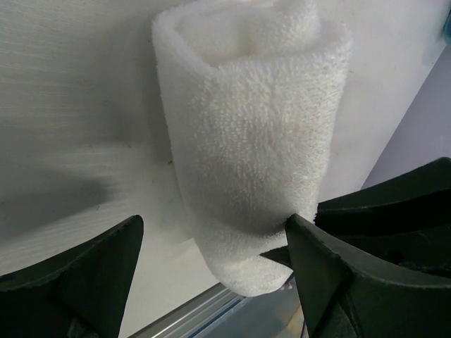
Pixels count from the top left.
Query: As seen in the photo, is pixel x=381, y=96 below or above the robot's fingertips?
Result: above
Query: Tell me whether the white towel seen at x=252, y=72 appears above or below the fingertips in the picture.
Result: above
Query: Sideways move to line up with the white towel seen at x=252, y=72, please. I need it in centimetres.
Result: 1.6 right
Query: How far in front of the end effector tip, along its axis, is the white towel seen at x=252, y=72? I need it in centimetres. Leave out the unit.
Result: 0.6
